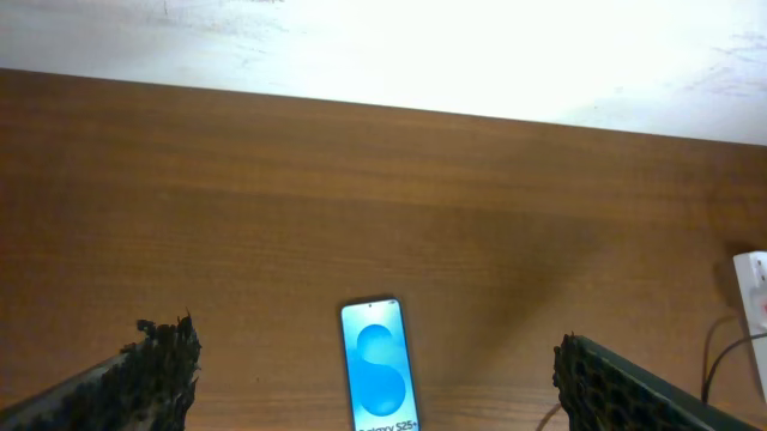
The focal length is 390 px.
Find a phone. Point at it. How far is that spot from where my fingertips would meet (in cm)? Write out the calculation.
Where the fingertips would meet: at (380, 353), depth ≈ 9.5 cm
Phone: at (381, 394), depth ≈ 45.0 cm
Ahead = object depth - fingertip depth = 45.0 - 9.5 = 35.5 cm
Right of the fingertips ≈ -0.2 cm
Down from the fingertips ≈ 17.3 cm
Straight-line distance = √(ahead² + right² + down²) = √(35.5² + (-0.2)² + 17.3²) = 39.5 cm
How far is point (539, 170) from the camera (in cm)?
57.4
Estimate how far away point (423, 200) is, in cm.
53.5
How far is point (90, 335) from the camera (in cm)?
43.4
